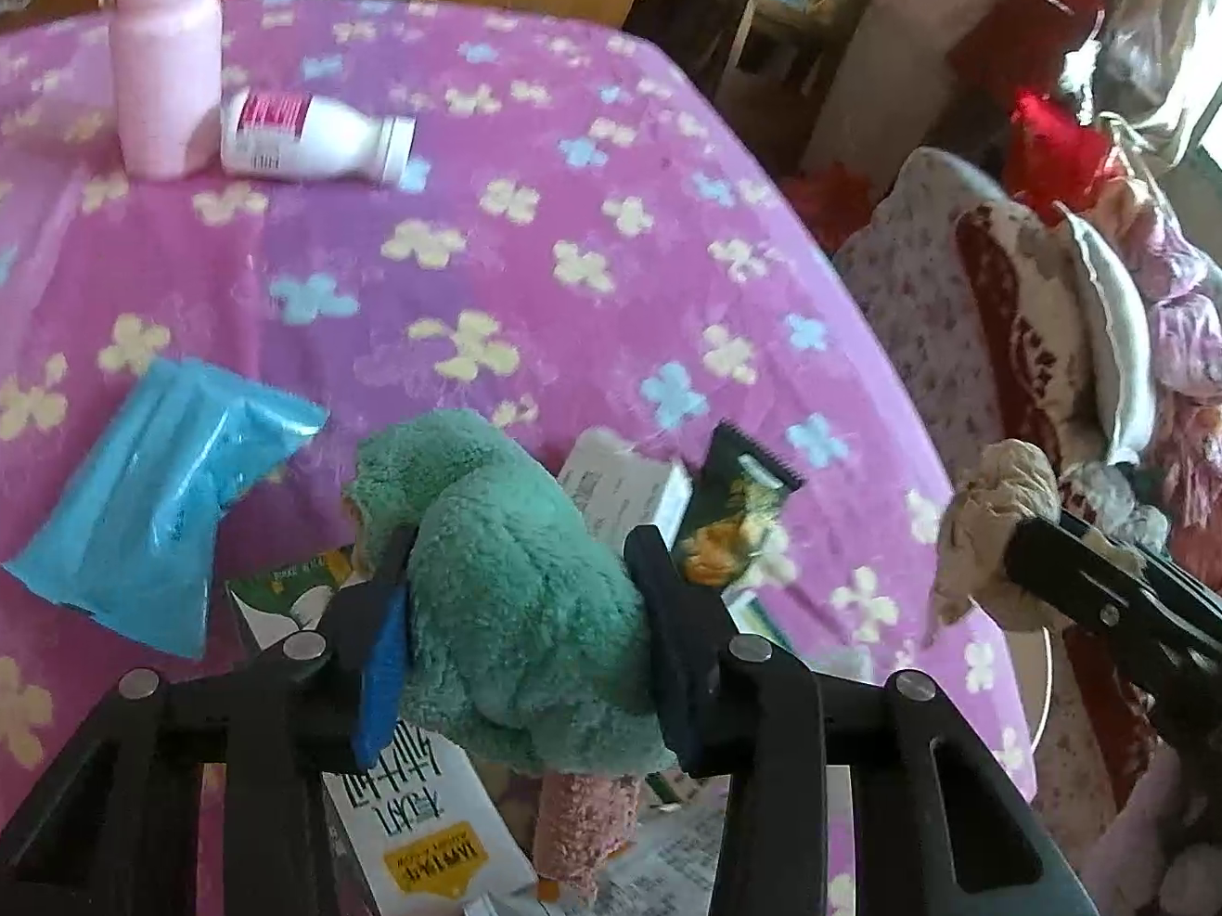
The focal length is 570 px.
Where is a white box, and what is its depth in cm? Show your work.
Location: (618, 485)
Edge pixels: (560, 469), (679, 519)
Apparent size = √((679 − 560)² + (519 − 469)²) = 129 px
Real size ≈ 5.1 cm
Depth = focal length × real size / apparent size = 570 × 5.1 / 129 = 22.5 cm
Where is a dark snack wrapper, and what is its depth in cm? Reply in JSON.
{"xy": [739, 514], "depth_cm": 22.4}
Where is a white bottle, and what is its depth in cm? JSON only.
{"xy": [318, 136], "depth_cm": 27.3}
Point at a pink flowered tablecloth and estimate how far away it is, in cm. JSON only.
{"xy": [440, 243], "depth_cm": 30.0}
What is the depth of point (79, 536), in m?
0.15
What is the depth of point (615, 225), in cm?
35.4
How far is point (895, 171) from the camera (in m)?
1.33
